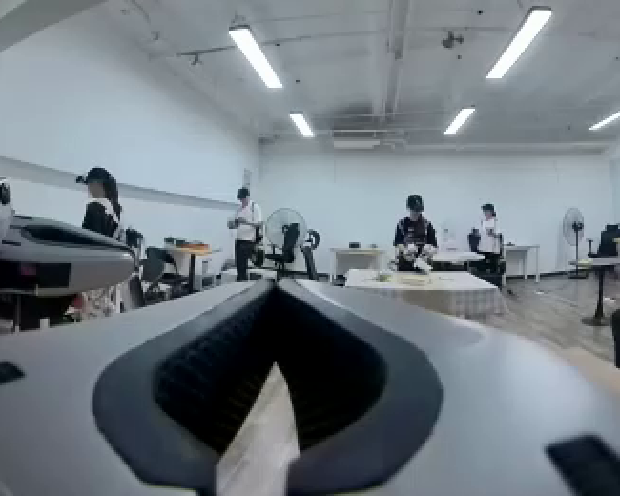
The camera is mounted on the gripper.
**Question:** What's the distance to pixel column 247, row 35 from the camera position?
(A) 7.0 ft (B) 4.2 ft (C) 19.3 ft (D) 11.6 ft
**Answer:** A

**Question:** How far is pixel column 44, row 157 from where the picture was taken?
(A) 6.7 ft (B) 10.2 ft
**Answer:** A

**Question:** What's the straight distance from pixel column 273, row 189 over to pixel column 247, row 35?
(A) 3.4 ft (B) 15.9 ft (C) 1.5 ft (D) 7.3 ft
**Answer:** B

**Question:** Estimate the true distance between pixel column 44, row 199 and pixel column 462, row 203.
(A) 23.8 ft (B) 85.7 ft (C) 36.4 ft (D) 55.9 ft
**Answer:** A

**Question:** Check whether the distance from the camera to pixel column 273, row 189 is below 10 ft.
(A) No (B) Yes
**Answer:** A

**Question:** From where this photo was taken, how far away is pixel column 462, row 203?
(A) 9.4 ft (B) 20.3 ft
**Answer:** B

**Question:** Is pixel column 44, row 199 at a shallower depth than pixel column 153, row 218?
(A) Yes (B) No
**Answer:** A

